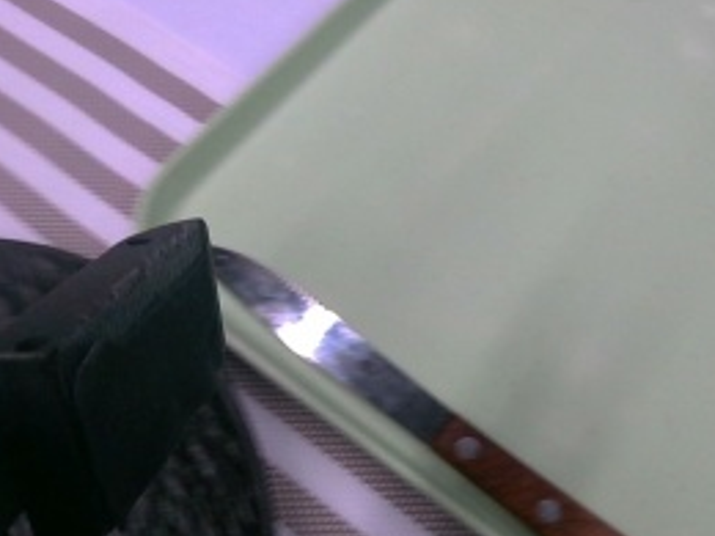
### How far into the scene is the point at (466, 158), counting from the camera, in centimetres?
The point at (466, 158) sits about 21.8 cm away.

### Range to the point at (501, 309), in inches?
The point at (501, 309) sits about 7.6 in away.

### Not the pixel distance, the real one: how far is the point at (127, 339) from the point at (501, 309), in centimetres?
The distance is about 14.0 cm.

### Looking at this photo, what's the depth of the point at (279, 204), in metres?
0.217 m from the camera.

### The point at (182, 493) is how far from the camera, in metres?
It's 0.167 m away.

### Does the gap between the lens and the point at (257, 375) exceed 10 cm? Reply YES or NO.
YES.

